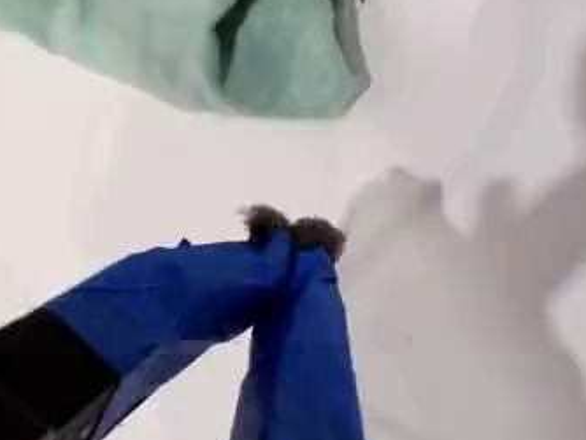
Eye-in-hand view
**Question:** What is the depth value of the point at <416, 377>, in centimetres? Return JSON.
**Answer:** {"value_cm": 20.4}

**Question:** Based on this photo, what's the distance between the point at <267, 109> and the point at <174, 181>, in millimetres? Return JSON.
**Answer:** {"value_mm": 42}

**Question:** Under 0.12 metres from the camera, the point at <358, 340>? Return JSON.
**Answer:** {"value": false}

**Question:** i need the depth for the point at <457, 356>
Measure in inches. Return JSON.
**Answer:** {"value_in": 7.8}

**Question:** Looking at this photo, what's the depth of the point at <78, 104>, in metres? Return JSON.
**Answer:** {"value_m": 0.281}

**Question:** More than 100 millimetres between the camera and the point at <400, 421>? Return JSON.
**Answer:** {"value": true}

